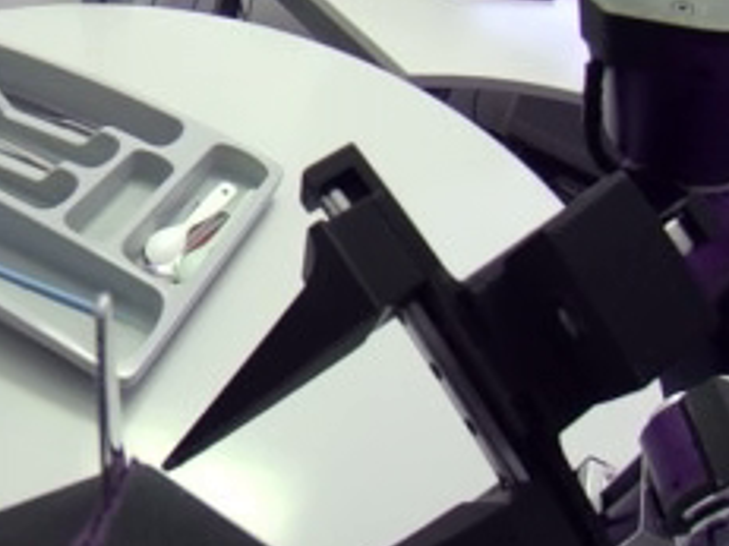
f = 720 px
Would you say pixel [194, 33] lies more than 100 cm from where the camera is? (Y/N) N
